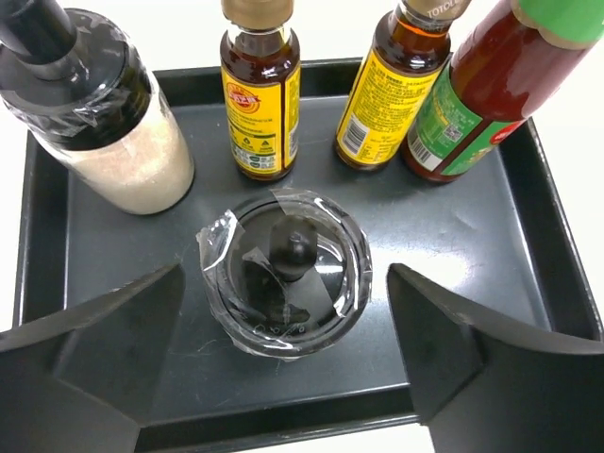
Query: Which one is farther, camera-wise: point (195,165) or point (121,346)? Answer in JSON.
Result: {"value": "point (195,165)"}
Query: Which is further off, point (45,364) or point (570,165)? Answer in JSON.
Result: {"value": "point (570,165)"}
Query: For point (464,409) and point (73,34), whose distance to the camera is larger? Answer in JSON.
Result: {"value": "point (73,34)"}
